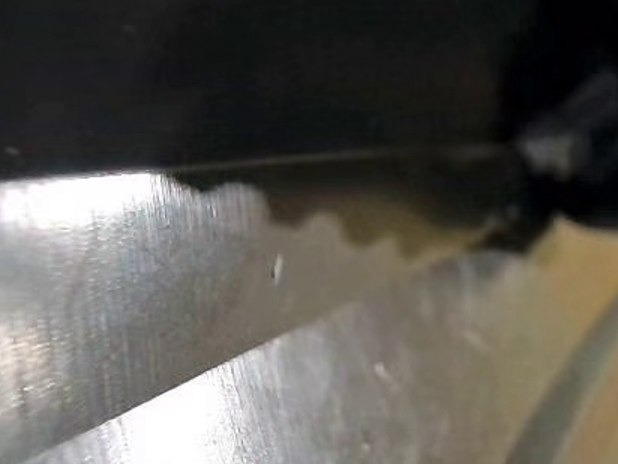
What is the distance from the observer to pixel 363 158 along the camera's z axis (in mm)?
69

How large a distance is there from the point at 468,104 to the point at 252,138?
39mm

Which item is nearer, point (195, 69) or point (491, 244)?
point (195, 69)

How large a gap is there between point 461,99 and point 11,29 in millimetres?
60

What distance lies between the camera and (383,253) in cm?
7.3

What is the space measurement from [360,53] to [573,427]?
0.367 feet

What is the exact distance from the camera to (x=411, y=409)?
79 millimetres

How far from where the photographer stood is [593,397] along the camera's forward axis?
4.70 inches

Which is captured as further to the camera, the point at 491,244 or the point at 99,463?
the point at 491,244

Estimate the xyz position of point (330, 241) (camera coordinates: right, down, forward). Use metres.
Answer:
(0.003, 0.001, 0.067)

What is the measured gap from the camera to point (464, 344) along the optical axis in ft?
0.287

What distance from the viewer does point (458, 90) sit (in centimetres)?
7.3

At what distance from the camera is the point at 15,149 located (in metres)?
0.082

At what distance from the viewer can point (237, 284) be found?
0.200ft

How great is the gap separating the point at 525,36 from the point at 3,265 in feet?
0.305

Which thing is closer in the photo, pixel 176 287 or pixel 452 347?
pixel 176 287

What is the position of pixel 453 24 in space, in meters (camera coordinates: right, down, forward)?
(0.022, -0.031, 0.066)

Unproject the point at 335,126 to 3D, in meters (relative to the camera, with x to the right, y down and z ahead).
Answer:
(0.004, -0.015, 0.064)

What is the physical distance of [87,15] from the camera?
0.265 feet

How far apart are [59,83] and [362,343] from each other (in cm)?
6.8

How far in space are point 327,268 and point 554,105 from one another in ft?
0.182
